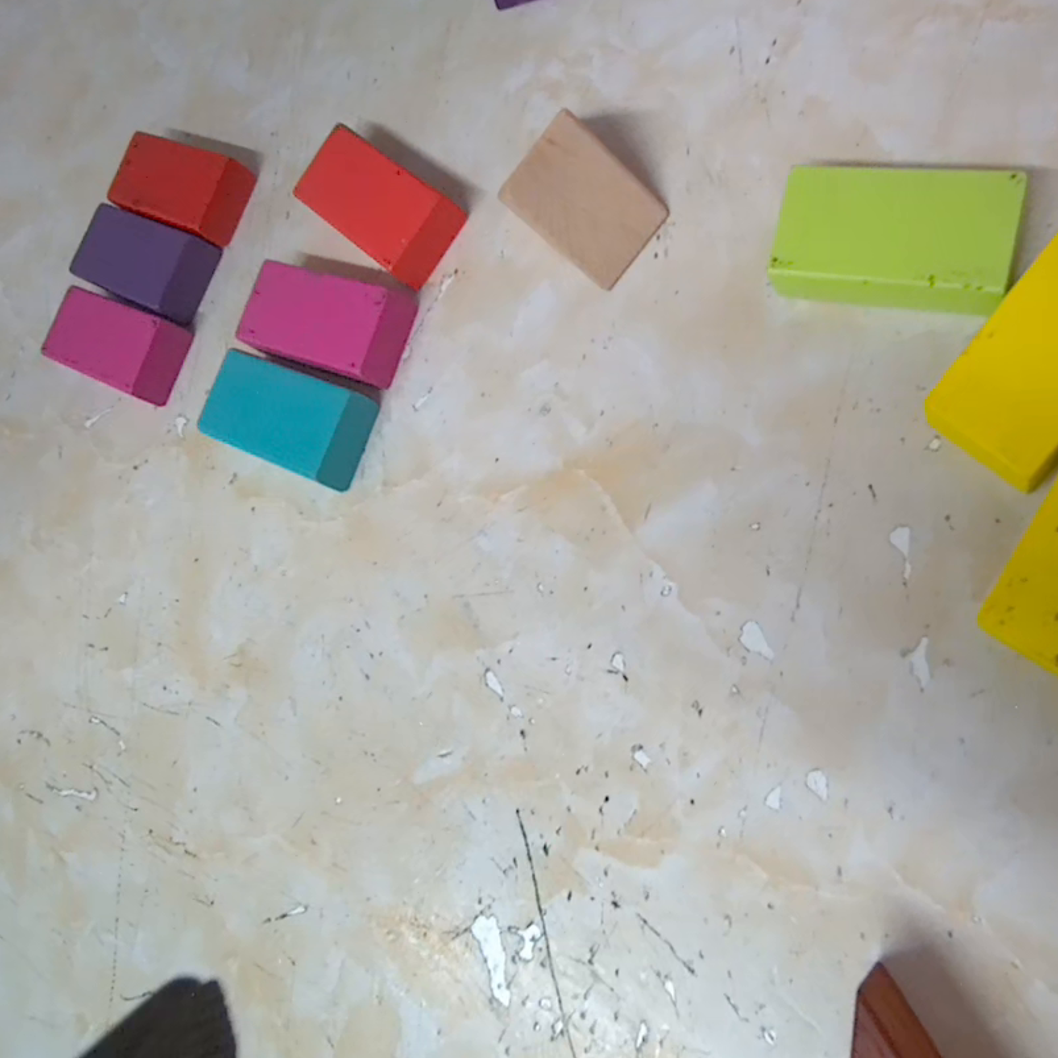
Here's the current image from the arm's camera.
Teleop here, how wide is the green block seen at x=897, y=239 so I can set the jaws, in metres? 0.033 m
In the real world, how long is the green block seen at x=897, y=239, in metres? Approximately 0.059 m.
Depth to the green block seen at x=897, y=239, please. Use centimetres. The camera is 22.2 cm from the green block seen at x=897, y=239.
